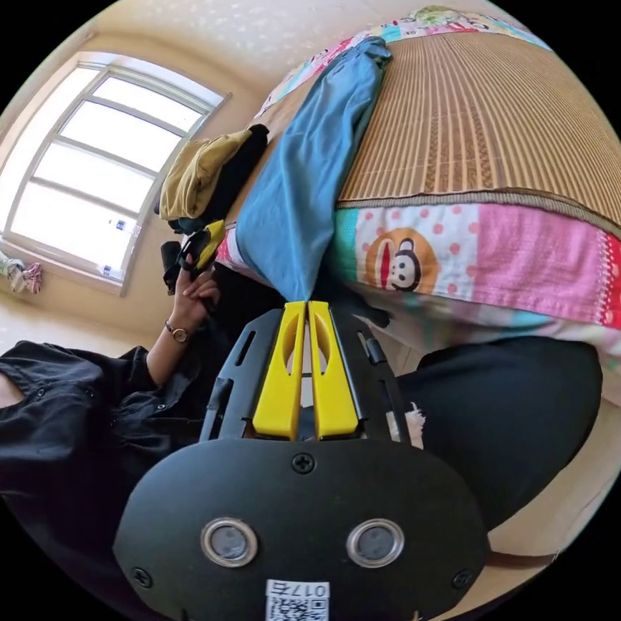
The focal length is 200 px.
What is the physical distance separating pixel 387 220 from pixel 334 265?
79 mm

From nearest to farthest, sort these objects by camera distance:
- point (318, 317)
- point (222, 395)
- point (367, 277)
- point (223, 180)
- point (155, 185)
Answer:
1. point (222, 395)
2. point (318, 317)
3. point (367, 277)
4. point (223, 180)
5. point (155, 185)

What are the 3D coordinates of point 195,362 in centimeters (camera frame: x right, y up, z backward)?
(-23.5, -10.8, -36.4)

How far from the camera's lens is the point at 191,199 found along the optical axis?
0.410 meters

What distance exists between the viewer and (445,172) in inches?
5.14

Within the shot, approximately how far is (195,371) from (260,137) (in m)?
0.643

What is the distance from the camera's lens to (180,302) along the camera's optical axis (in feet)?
1.088

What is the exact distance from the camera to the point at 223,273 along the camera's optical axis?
1.691 ft

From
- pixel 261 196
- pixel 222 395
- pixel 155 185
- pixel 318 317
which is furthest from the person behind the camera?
pixel 155 185

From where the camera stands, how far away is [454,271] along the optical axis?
131 millimetres

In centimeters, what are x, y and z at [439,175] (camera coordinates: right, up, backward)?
(11.7, 12.0, -13.5)

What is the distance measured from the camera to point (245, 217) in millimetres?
340

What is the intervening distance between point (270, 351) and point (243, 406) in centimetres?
2.8

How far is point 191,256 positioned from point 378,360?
0.342 metres

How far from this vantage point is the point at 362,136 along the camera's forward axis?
0.216m

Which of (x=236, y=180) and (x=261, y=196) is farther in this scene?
(x=236, y=180)

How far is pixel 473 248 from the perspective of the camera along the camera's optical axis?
11.4 centimetres

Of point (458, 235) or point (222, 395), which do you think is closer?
point (222, 395)

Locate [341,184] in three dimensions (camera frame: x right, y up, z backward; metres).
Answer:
(0.037, 0.149, -0.209)

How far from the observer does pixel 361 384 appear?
0.234 ft

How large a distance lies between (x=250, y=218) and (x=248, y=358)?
312mm

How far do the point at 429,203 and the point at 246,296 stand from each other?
479 mm

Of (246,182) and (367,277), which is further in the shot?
(246,182)
